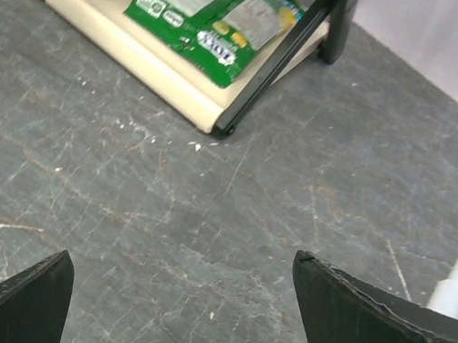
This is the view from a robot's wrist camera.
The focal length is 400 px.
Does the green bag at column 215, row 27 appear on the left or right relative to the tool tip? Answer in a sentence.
It's right for the green bag.
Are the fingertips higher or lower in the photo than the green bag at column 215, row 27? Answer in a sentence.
In the photo, the fingertips appear lower than the green bag at column 215, row 27.
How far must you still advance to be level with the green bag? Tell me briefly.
31.5 centimetres along the approach axis.
